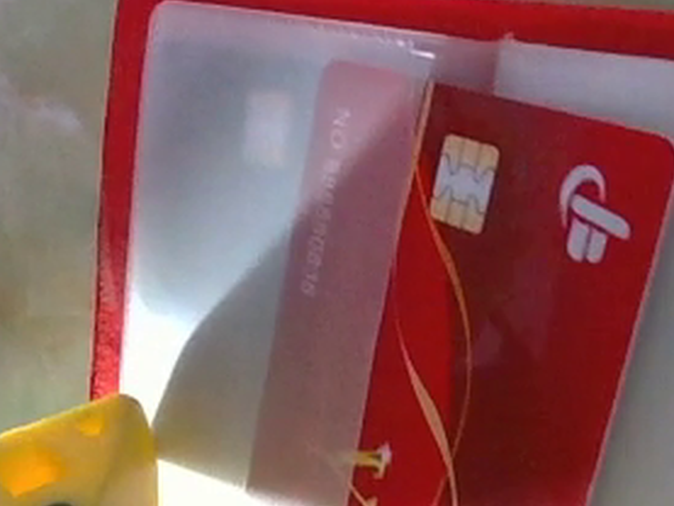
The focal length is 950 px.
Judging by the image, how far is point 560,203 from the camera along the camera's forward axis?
0.12m

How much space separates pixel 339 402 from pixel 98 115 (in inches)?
2.96

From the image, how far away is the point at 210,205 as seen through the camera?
16.2 centimetres

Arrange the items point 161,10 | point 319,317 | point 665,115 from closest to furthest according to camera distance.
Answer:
point 665,115
point 319,317
point 161,10

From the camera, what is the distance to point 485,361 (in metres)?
0.13

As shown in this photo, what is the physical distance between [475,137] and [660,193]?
1.05 inches

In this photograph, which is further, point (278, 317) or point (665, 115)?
point (278, 317)

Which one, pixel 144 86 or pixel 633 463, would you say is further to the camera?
pixel 144 86

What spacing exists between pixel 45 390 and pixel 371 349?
83 mm

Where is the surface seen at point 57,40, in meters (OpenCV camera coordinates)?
(-0.055, -0.042, 0.186)

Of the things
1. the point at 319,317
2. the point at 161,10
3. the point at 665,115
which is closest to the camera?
the point at 665,115

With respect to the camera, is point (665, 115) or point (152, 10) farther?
point (152, 10)

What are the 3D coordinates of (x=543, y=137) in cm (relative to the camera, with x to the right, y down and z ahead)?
(2.7, -1.5, 12.3)

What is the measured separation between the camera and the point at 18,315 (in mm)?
196

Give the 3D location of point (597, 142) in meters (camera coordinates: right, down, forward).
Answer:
(0.033, -0.014, 0.119)

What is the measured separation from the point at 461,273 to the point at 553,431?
0.97 inches

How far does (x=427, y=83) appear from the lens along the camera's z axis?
0.13 m

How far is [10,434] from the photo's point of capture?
5.67 inches

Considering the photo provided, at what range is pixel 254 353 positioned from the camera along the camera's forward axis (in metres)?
0.16

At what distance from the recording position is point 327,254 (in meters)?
0.15

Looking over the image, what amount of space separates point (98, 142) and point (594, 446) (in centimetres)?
10.8

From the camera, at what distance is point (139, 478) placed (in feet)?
0.49
